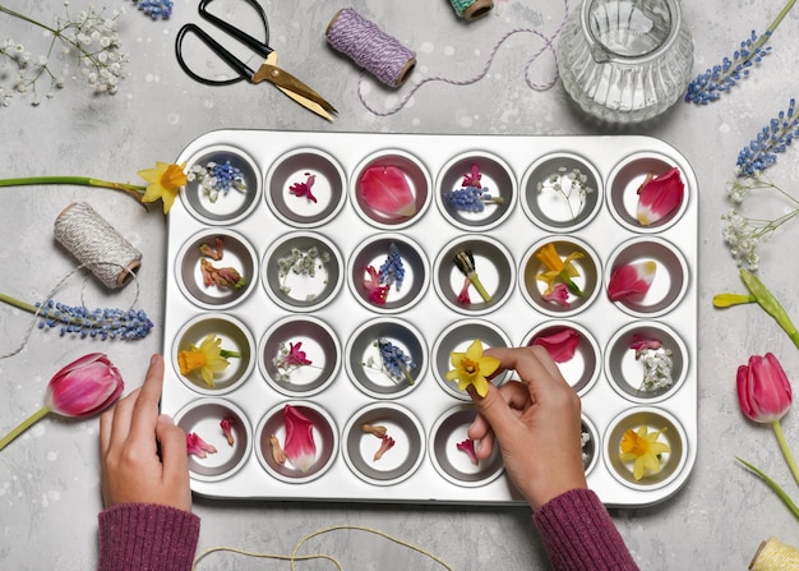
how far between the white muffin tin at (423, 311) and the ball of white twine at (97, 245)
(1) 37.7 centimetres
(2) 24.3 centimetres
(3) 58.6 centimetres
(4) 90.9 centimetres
2
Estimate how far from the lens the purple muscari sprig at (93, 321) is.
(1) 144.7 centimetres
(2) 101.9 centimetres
2
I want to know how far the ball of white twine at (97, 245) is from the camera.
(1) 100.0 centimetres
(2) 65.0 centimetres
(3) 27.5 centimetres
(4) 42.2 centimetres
1
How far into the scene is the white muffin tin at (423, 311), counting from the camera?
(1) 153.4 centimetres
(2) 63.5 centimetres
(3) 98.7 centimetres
3
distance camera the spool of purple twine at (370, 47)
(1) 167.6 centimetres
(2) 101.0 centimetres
2
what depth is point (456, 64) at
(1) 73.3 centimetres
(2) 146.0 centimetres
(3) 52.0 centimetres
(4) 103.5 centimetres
4
